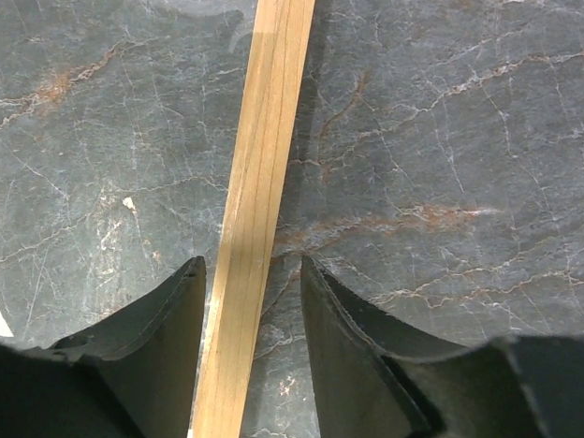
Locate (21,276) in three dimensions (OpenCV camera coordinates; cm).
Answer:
(-11.8, 2.5, 16.6)

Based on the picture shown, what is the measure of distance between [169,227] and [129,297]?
3.6 centimetres

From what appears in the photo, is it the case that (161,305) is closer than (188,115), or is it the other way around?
(161,305)

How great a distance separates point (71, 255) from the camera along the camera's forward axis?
16.5 centimetres

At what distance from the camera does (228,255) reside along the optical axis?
153mm

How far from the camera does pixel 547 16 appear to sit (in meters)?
0.157

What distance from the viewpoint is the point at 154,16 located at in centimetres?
15.4

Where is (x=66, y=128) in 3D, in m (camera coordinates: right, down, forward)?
(-0.093, -0.037, 0.159)

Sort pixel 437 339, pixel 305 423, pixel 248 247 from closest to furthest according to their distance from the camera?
pixel 437 339 < pixel 248 247 < pixel 305 423

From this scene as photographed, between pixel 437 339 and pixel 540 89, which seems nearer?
pixel 437 339

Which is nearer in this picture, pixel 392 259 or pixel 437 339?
pixel 437 339

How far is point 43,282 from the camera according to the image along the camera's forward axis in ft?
0.546

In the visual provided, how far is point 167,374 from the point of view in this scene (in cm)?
8.3

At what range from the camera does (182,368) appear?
0.098 metres

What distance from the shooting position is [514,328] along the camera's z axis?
0.563 ft

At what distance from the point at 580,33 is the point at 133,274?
19.7 centimetres

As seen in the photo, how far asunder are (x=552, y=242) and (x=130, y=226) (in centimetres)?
17.0

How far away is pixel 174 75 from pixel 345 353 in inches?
5.09

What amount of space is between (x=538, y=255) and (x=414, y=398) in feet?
0.467

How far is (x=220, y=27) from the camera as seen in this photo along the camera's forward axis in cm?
15.6

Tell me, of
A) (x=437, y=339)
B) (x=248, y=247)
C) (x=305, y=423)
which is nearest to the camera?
(x=437, y=339)

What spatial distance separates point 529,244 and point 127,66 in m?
0.175

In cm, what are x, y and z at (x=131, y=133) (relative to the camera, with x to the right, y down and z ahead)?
(-6.6, -3.5, 16.0)
